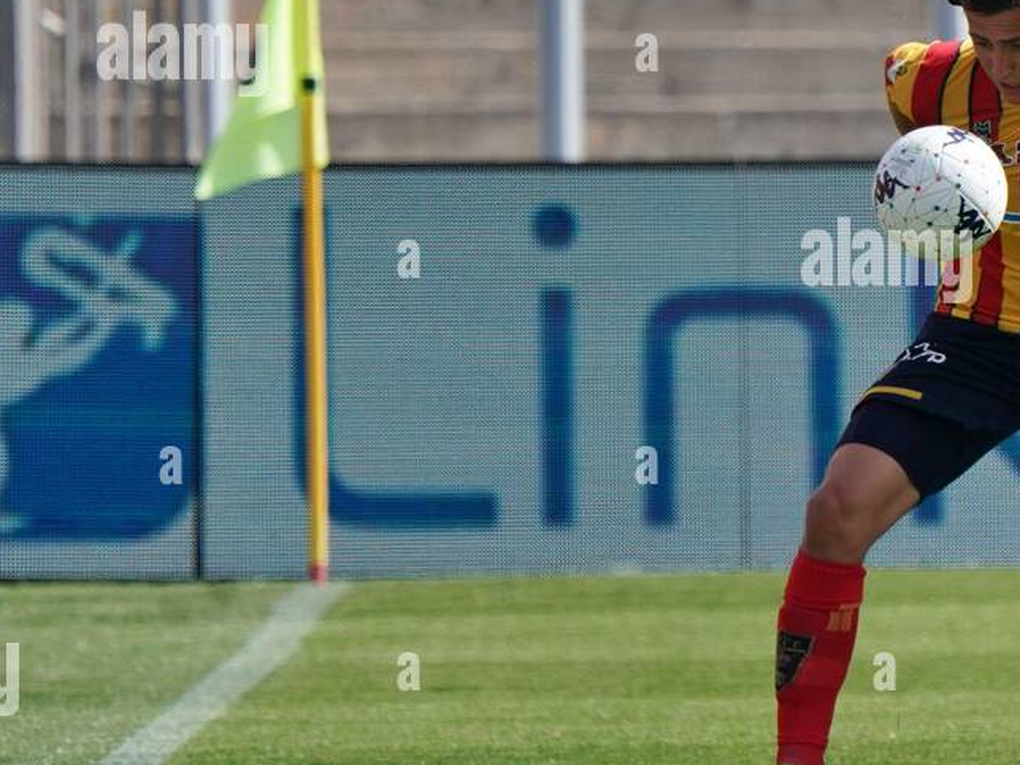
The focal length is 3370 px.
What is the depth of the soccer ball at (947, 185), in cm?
699.6
